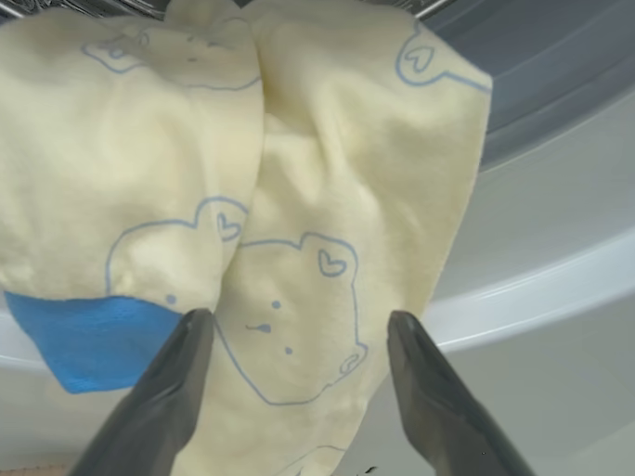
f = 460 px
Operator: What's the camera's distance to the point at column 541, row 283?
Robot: approximately 7.7 inches
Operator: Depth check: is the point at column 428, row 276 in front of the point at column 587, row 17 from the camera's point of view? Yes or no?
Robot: no
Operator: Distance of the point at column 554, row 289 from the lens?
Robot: approximately 7.7 inches
